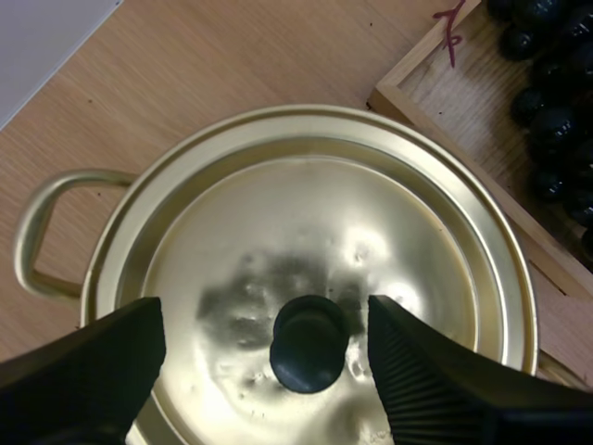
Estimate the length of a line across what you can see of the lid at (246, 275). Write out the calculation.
True size ≈ 16.5 cm
Opposite edges: (88, 275), (527, 275)
Size in the image = 527 - 88 = 439 px
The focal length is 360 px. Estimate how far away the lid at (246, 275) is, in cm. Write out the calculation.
Distance from the camera = focal length * true size / size in the image = 360 * 16.5 / 439 = 13.5 cm
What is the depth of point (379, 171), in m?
0.141
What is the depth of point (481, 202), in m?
0.136
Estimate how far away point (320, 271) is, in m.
0.135
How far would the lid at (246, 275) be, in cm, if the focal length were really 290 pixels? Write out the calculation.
Distance from the camera = focal length * true size / size in the image = 290 * 16.5 / 439 = 10.9 cm
